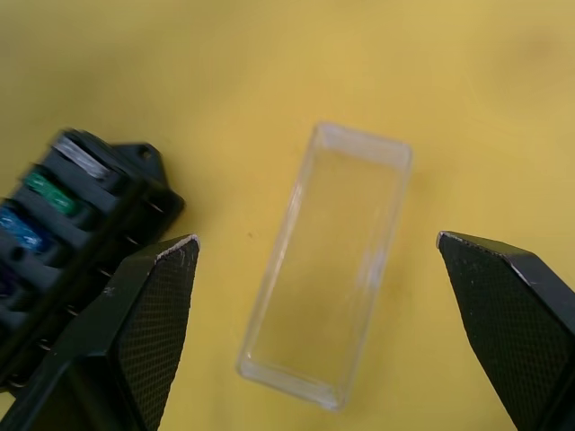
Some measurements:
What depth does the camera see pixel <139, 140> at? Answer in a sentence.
The camera is separated from pixel <139, 140> by 15.5 cm.

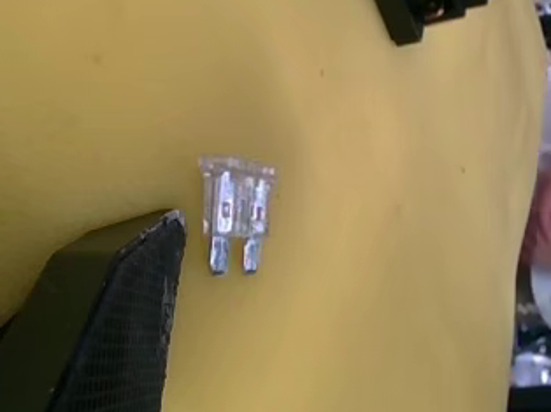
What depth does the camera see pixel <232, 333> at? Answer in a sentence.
The camera is separated from pixel <232, 333> by 11.0 cm.

